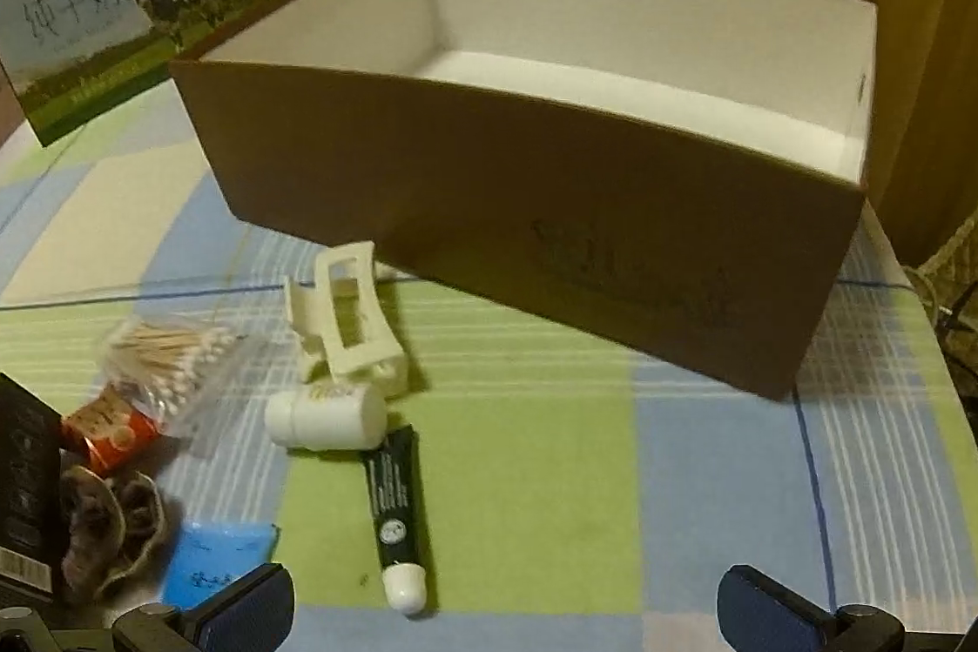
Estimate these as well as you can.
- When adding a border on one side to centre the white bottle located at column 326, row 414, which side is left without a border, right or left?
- Right
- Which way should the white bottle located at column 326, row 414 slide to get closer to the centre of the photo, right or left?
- Right
